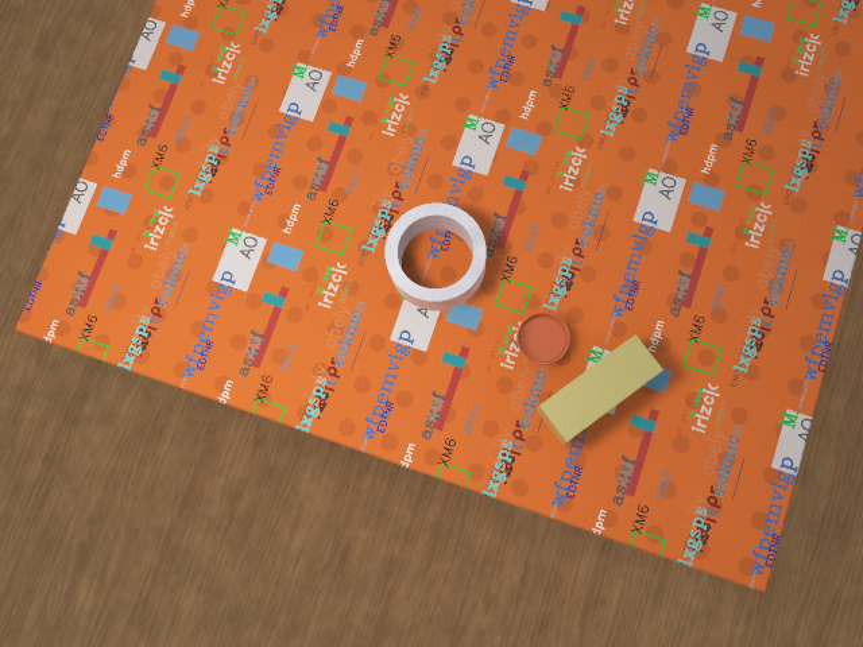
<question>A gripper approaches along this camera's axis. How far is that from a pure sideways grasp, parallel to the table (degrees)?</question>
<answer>about 79°</answer>
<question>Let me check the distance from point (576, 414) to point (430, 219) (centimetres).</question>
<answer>about 24 cm</answer>
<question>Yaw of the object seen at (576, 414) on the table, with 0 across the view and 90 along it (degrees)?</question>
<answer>about 36°</answer>
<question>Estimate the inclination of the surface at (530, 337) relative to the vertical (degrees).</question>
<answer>about 90°</answer>
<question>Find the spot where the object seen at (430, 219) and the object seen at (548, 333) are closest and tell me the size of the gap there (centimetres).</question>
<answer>about 6 cm</answer>
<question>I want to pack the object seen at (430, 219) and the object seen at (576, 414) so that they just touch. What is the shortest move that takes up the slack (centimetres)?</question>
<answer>about 13 cm</answer>
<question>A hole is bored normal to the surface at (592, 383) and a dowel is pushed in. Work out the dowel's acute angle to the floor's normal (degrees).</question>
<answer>about 0°</answer>
